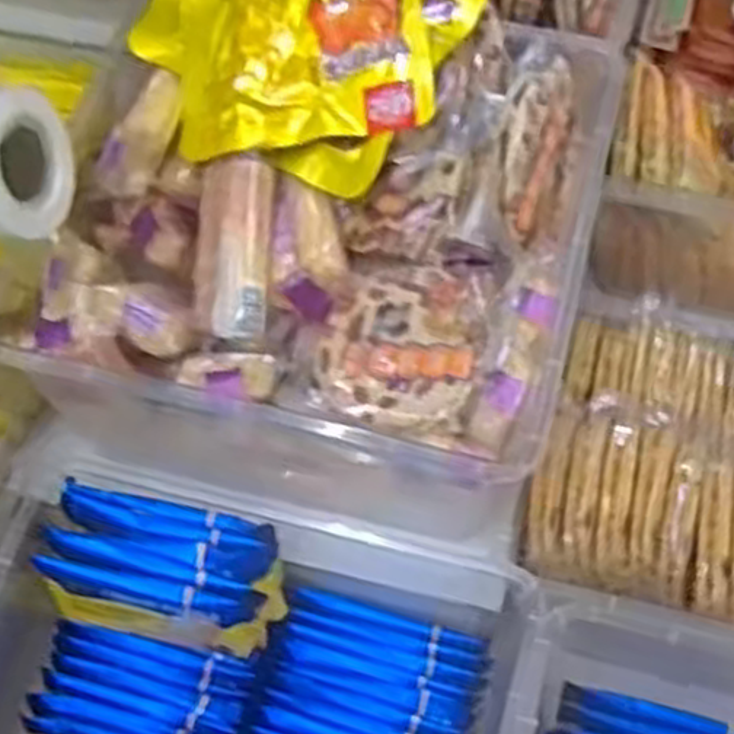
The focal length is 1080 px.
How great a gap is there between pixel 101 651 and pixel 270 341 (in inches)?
8.38

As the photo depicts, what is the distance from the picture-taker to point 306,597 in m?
0.64

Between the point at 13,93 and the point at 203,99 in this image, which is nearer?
the point at 13,93

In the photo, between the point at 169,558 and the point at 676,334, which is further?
the point at 676,334

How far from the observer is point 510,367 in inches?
22.80

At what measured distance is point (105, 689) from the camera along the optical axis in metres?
0.62

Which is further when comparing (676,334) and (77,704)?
(676,334)

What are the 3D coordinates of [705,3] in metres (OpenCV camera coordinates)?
(0.262, -0.279, 0.855)

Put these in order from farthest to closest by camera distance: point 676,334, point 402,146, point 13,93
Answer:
point 676,334 > point 402,146 > point 13,93

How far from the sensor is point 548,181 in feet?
1.97

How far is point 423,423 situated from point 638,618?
0.16 meters

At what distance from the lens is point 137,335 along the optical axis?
58.3 cm

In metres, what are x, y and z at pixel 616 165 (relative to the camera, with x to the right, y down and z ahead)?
(0.172, -0.138, 0.754)

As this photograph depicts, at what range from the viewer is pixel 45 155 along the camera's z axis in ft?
1.85

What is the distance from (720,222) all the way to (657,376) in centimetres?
12.8

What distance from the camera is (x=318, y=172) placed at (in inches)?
23.54

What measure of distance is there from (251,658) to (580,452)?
229 mm

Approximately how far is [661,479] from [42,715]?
0.38 meters

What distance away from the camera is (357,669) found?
0.62 meters

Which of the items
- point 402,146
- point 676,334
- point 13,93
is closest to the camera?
point 13,93

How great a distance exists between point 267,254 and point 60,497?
18.3 cm

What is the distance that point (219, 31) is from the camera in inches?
23.81

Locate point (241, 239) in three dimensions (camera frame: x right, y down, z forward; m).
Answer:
(-0.066, -0.066, 0.581)
